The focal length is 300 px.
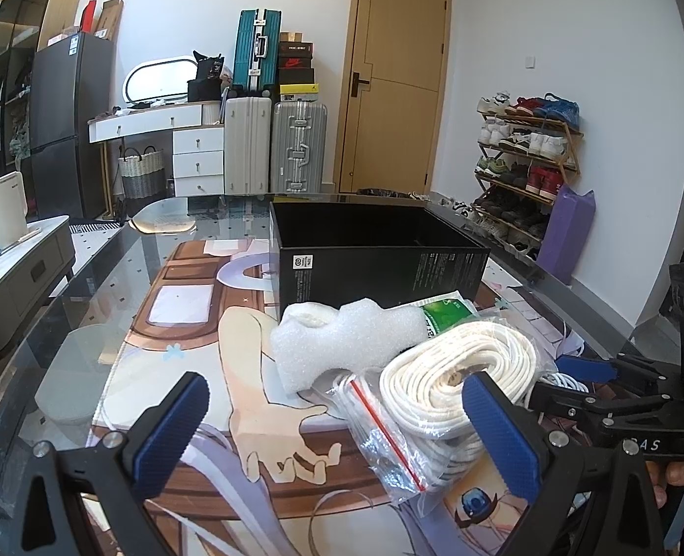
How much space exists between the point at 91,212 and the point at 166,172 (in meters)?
0.667

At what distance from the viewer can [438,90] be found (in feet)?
7.294

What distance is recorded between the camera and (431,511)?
11.3cm

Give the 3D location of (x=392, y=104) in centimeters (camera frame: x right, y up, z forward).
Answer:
(42.6, 146.1, 222.4)

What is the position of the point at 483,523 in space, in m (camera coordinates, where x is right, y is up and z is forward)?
(0.073, -0.124, 0.104)

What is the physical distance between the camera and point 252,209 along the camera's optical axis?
541 mm

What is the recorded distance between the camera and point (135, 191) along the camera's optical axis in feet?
5.375

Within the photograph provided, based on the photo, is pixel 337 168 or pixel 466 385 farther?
pixel 337 168

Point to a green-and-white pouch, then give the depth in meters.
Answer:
(447, 314), 0.215 meters

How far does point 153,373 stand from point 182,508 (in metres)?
0.101

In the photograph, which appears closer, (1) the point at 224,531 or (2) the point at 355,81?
(1) the point at 224,531

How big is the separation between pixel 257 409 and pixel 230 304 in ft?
0.385

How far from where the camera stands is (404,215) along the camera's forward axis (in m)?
0.334

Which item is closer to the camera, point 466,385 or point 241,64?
point 466,385

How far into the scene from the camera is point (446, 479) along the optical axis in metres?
0.113

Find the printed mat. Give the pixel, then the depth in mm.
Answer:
(179, 352), 194 mm

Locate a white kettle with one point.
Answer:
[6, 213]

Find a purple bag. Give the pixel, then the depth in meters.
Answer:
(567, 233), 1.143 meters

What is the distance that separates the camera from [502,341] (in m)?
0.147

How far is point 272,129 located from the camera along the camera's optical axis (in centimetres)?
173.5

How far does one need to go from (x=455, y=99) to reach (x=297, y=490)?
2782mm

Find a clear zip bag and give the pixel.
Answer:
(381, 431)

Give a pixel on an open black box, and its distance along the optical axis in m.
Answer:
(378, 264), 0.215 m
